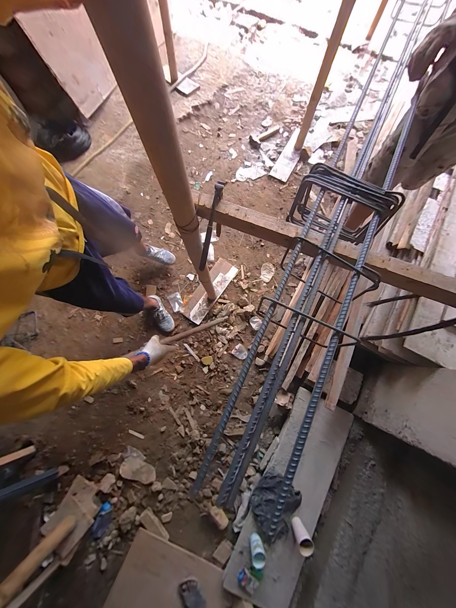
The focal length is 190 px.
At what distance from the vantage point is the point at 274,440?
124.6cm

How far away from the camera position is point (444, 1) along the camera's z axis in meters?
1.116

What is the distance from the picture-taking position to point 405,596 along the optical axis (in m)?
0.830

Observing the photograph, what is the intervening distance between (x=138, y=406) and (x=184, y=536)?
32.33 inches

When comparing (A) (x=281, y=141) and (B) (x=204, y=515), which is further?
(A) (x=281, y=141)

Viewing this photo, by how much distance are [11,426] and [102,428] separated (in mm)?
649

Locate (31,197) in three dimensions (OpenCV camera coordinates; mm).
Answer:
(-316, -171, 313)

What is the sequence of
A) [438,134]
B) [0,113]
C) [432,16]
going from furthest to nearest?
[432,16]
[438,134]
[0,113]

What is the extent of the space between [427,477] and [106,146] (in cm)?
338.8

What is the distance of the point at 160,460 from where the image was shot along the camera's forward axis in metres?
1.275

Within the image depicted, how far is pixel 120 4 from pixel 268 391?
1.184 meters

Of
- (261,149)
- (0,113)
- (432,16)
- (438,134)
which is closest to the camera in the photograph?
(0,113)

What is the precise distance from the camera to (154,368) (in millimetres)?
1383

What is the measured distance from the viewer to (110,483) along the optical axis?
122.4 cm

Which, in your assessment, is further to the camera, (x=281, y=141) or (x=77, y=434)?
(x=281, y=141)

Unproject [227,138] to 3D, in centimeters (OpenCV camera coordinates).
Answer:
(-0.7, -178.3, 209.3)

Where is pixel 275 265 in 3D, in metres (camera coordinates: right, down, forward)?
(0.387, -0.315, 1.579)

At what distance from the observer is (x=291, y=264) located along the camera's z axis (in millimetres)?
1529

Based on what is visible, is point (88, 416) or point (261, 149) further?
point (261, 149)

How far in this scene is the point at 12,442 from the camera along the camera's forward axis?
4.171 feet

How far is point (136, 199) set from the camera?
1775 mm

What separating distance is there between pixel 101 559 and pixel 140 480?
0.531 meters

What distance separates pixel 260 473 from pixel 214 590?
2.092 feet
